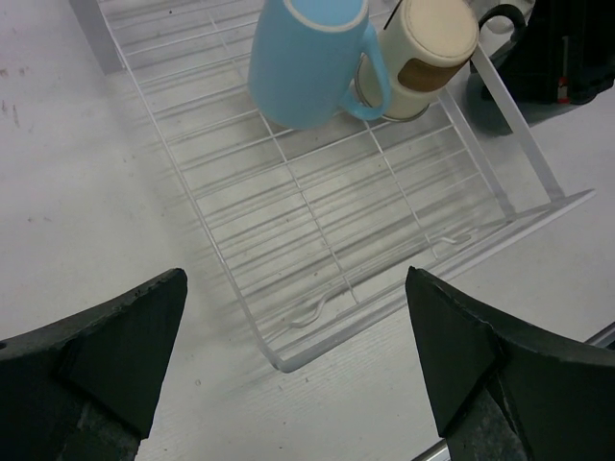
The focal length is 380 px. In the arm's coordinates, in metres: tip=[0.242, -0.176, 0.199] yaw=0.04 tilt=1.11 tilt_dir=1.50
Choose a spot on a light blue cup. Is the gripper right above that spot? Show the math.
Light blue cup: pixel (310, 43)
Going straight down, the gripper lands at: (254, 315)
Offset right in the picture ~ 0.017 m
Offset up in the picture ~ 0.157 m
Picture right, in the arm's axes = (cos(yaw), sin(yaw)) = (cos(0.04), sin(0.04)) = (0.999, 0.040)
Picture up, in the arm's axes = (-sin(yaw), cos(yaw)) = (-0.040, 0.999)
Move = offset right * picture right + offset up * picture up = 0.017 * (0.999, 0.040) + 0.157 * (-0.040, 0.999) = (0.011, 0.158) m
Target = tip + move = (0.242, -0.176) + (0.011, 0.158) = (0.253, -0.018) m
Distance to move = sqrt(0.011**2 + 0.158**2) = 0.158 m
Lined up (within 0.02 m)? 0.158 >= 0.02, so no
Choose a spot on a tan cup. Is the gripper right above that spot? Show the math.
Tan cup: pixel (428, 38)
Going straight down, the gripper lands at: (254, 315)
Offset right in the picture ~ 0.105 m
Offset up in the picture ~ 0.186 m
Picture right, in the arm's axes = (cos(yaw), sin(yaw)) = (cos(0.04), sin(0.04)) = (0.999, 0.040)
Picture up, in the arm's axes = (-sin(yaw), cos(yaw)) = (-0.040, 0.999)
Move = offset right * picture right + offset up * picture up = 0.105 * (0.999, 0.040) + 0.186 * (-0.040, 0.999) = (0.097, 0.190) m
Target = tip + move = (0.242, -0.176) + (0.097, 0.190) = (0.339, 0.014) m
Distance to move = sqrt(0.097**2 + 0.190**2) = 0.213 m
Lined up (within 0.02 m)? 0.213 >= 0.02, so no
